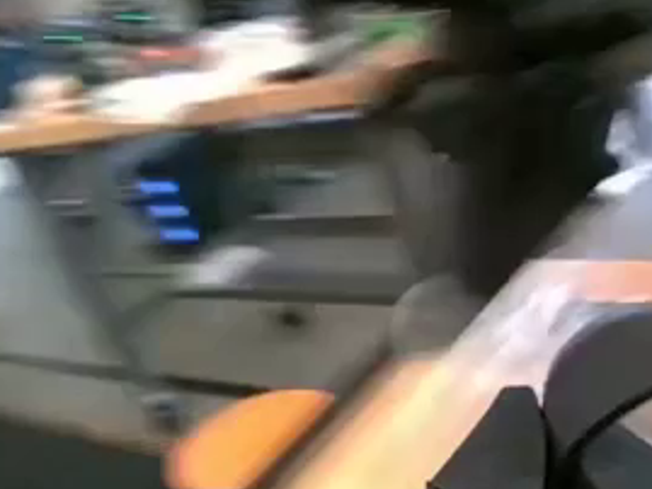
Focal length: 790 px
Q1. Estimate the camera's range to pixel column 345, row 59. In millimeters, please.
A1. 1386 mm from the camera.

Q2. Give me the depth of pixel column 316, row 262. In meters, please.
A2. Close to 2.288 m.

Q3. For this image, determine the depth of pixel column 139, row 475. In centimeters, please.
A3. It's about 230.8 cm away.

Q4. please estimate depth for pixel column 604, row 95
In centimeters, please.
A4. 23.3 cm, roughly.

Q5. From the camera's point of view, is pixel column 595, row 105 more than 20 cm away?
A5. yes

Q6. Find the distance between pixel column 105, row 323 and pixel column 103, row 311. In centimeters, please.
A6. approx 4.1 cm

